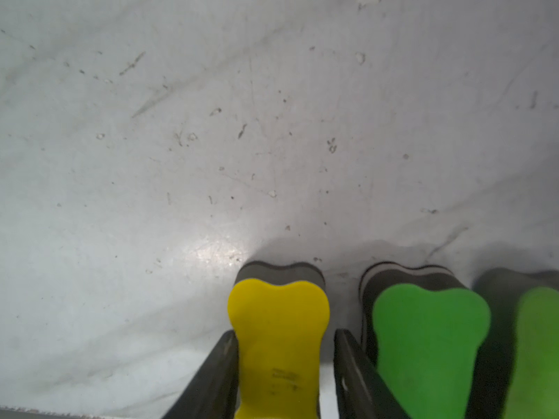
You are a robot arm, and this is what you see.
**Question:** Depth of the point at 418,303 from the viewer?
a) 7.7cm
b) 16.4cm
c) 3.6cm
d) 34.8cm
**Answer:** a) 7.7cm

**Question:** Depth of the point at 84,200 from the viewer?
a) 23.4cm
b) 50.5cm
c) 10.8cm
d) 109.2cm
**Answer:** c) 10.8cm

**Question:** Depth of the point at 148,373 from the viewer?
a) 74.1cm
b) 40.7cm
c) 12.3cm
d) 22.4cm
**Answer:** c) 12.3cm

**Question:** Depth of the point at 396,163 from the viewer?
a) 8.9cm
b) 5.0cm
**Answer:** a) 8.9cm

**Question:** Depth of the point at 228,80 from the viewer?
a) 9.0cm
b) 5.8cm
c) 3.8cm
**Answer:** a) 9.0cm

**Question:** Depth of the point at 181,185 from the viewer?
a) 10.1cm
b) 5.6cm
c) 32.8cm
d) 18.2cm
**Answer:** a) 10.1cm

